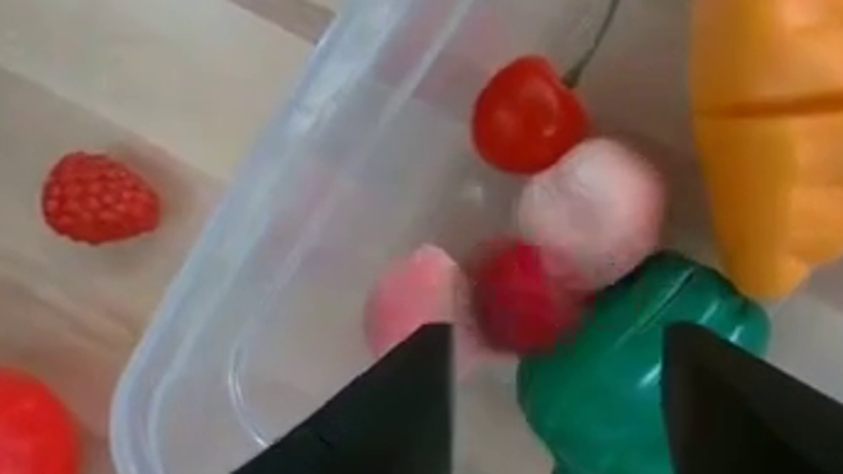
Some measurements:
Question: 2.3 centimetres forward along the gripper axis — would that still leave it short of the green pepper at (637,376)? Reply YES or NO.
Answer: YES

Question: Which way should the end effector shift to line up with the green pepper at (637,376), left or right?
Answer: right

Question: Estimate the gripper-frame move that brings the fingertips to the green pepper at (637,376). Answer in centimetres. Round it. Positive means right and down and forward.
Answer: [2, 3, 4]

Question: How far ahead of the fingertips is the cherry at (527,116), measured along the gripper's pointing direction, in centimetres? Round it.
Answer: 7

